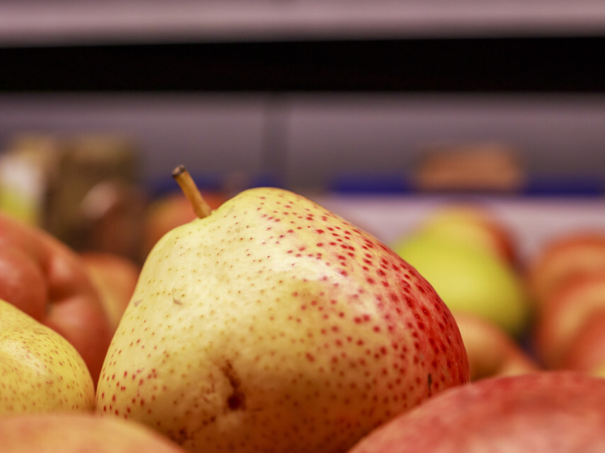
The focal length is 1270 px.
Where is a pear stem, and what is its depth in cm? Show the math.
Position in the image: (191, 191)
Opposite edges: (176, 166), (206, 216)
Size in the image = √((206 − 176)² + (216 − 166)²) = 58 px
True size ≈ 1.3 cm
Distance from the camera = focal length × true size / size in the image = 1270 × 1.3 / 58 = 28.5 cm
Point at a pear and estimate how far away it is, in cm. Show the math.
Position in the image: (277, 348)
Opposite edges: (102, 372), (454, 323)
Size in the image = √((454 − 102)² + (372 − 323)²) = 355 px
True size ≈ 6.9 cm
Distance from the camera = focal length × true size / size in the image = 1270 × 6.9 / 355 = 24.7 cm
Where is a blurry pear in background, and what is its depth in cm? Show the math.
Position in the image: (470, 279)
Opposite edges: (404, 237), (528, 316)
Size in the image = √((528 − 404)² + (316 − 237)²) = 147 px
True size ≈ 7.1 cm
Distance from the camera = focal length × true size / size in the image = 1270 × 7.1 / 147 = 61.3 cm
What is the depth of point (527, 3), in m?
0.87
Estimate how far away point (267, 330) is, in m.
0.24
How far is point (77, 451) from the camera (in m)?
0.20
